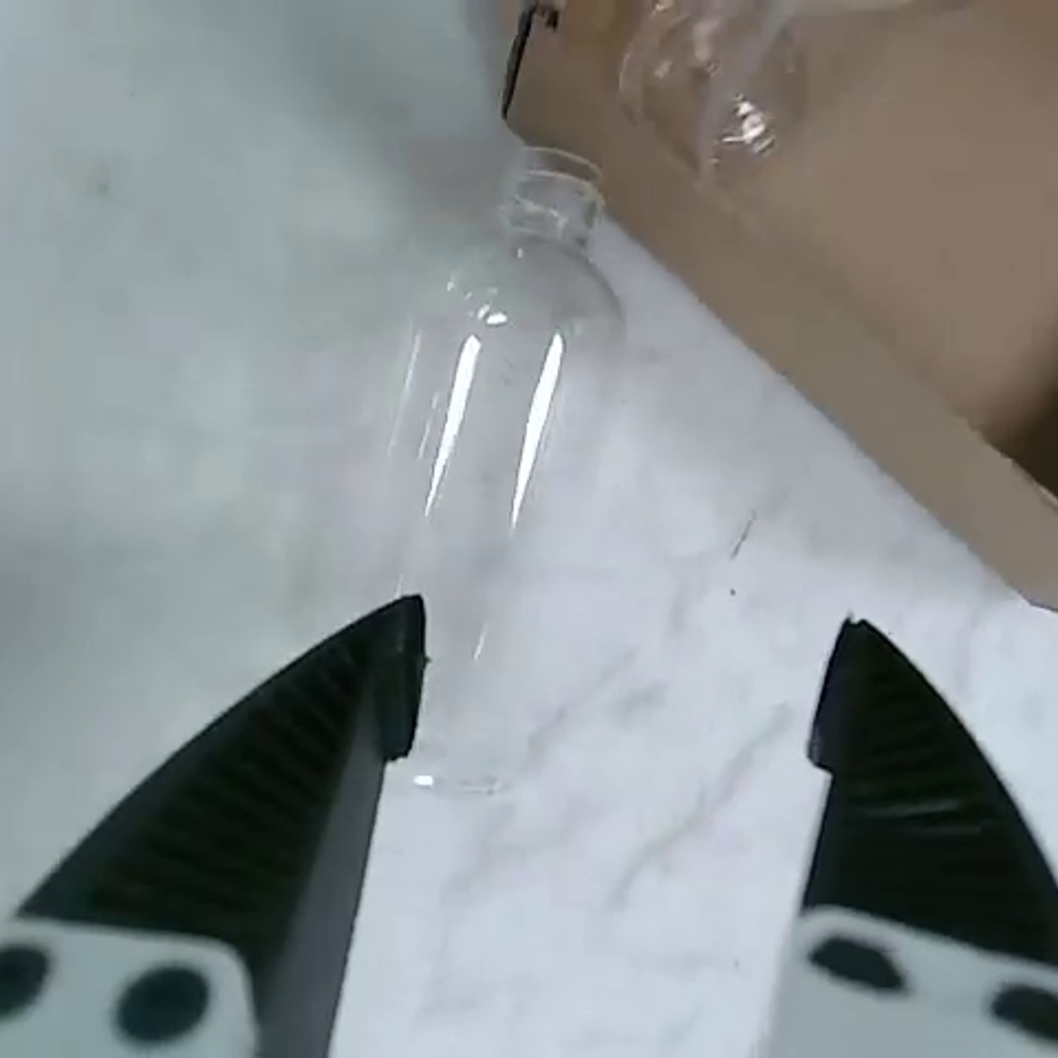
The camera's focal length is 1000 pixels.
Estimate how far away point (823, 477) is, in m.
0.229
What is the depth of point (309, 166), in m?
0.228
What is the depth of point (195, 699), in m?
0.220
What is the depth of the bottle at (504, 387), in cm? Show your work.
Physical size: about 14.0 cm
Edges: (420, 783), (555, 149)
Apparent size = sqrt((555 - 420)^2 + (783 - 149)^2) = 648 px
Distance = focal length * physical size / apparent size = 1000 * 14.0 / 648 = 21.6 cm
